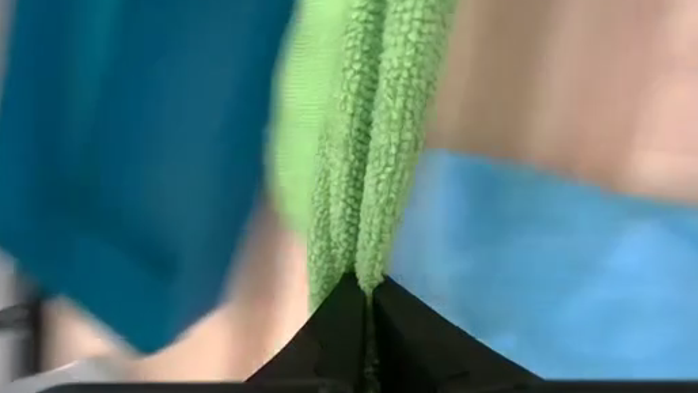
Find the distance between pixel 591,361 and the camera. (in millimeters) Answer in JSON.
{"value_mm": 222}
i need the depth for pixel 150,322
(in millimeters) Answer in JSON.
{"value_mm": 267}
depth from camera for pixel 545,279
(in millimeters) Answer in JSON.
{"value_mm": 227}
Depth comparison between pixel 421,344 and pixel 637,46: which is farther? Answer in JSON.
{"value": "pixel 637,46"}
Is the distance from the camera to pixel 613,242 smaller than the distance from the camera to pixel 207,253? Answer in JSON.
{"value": true}
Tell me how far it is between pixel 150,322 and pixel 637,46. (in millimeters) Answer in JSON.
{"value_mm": 302}
